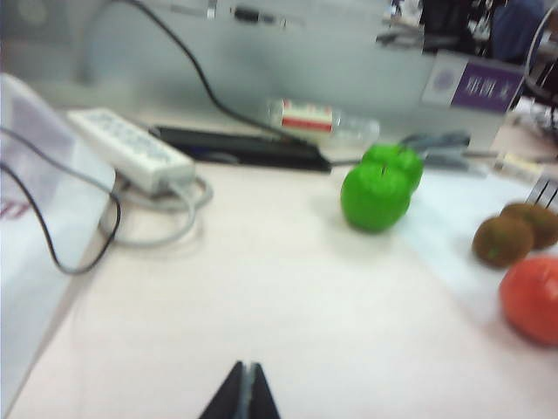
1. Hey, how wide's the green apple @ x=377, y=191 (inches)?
Something like 3.0 in.
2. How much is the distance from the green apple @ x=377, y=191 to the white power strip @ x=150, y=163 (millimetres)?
242 mm
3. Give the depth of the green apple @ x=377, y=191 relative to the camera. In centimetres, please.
It's roughly 42.6 cm from the lens.
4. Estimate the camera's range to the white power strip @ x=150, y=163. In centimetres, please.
Roughly 41.7 cm.
